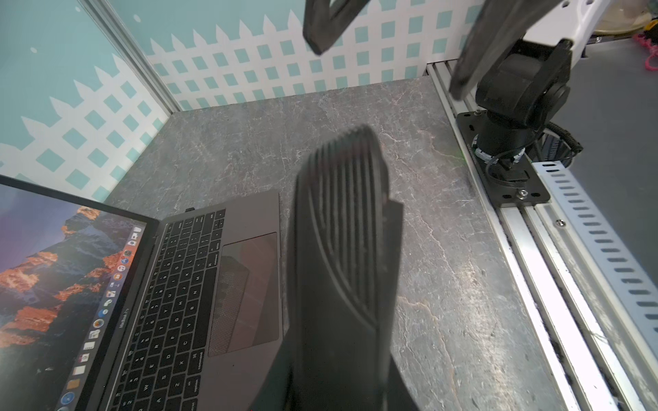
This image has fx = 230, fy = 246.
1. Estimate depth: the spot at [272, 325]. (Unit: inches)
10.8
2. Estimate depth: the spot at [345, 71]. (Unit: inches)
23.4
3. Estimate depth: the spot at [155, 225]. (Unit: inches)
15.4
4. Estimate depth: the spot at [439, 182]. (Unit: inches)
14.1
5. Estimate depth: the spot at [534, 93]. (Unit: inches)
9.8
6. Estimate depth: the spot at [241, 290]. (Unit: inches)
12.1
